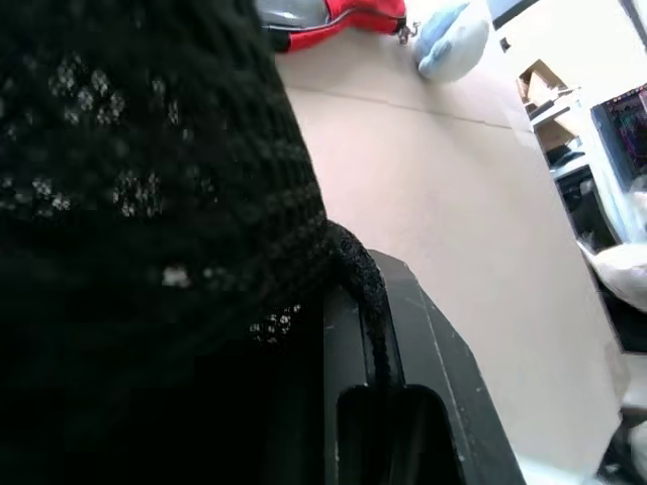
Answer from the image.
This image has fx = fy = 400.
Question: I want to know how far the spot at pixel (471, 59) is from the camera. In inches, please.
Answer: 14.9 inches

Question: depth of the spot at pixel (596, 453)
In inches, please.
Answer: 13.8 inches

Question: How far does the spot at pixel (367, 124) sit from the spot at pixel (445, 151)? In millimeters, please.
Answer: 112 millimeters

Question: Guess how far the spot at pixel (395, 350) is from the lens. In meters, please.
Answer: 0.061 meters

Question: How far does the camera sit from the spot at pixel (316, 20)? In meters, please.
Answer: 0.285 meters

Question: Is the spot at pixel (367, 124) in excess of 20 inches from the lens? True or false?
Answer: false

